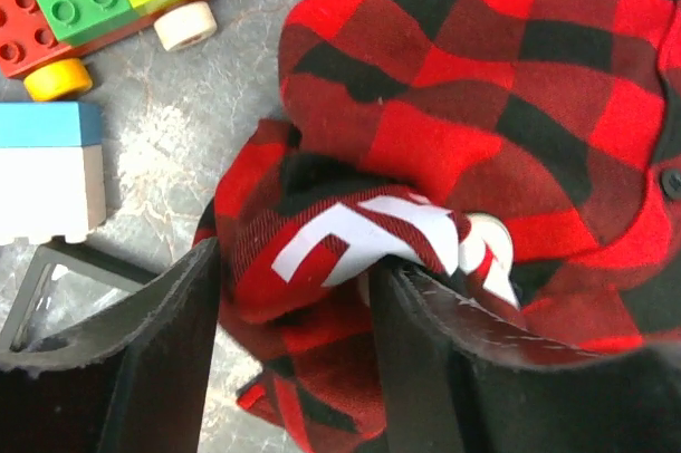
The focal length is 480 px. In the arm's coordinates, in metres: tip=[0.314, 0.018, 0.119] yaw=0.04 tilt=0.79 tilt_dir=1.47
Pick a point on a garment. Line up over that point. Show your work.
Garment: at (521, 61)
Going straight down, the gripper lands at: (294, 252)
Gap right in the image ≈ 0.102 m
Gap up in the image ≈ 0.067 m
Image right, in the arm's axes = (cos(yaw), sin(yaw)) = (cos(0.04), sin(0.04)) = (0.999, 0.040)
Image up, in the arm's axes = (-sin(yaw), cos(yaw)) = (-0.040, 0.999)
Move = gap right * image right + gap up * image up = 0.102 * (0.999, 0.040) + 0.067 * (-0.040, 0.999) = (0.099, 0.071) m
Target = tip + move = (0.314, 0.018) + (0.099, 0.071) = (0.413, 0.089) m
Length of the move = sqrt(0.099^2 + 0.071^2) = 0.122 m
Already lined up (within 0.02 m)? 0.122 >= 0.02, so no
